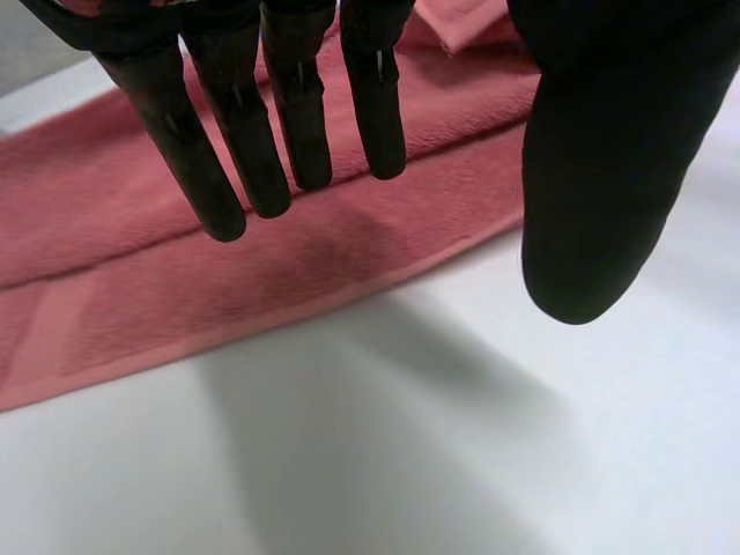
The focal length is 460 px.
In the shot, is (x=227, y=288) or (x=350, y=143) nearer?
(x=227, y=288)

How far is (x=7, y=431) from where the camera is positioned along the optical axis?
0.592 ft

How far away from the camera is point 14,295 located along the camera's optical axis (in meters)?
0.238

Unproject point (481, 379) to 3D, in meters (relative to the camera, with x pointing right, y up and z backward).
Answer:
(0.037, -0.033, -0.151)

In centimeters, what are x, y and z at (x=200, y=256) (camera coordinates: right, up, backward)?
(-8.4, 1.2, -22.4)

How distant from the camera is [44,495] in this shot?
0.157 metres

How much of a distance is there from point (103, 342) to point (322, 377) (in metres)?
0.107

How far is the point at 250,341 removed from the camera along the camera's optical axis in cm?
17.9

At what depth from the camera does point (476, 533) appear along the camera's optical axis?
0.400 feet

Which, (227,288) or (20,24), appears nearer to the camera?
(227,288)

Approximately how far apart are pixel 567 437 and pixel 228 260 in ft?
0.529

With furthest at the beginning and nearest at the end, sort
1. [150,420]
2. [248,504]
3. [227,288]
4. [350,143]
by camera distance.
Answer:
[350,143], [227,288], [150,420], [248,504]

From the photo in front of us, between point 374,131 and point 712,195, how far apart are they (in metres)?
0.146

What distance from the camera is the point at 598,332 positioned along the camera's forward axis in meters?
0.154

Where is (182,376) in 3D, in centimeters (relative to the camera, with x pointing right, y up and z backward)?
(-7.4, -3.7, -17.8)

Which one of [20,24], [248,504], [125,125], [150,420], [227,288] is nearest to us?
[248,504]

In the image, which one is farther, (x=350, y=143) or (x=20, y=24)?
(x=20, y=24)

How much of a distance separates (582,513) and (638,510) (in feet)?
0.048

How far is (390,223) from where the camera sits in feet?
0.688

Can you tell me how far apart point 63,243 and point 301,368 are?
164 millimetres

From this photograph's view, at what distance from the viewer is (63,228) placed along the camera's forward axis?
0.245 m

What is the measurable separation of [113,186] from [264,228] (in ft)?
0.342

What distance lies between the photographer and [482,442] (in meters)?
0.137
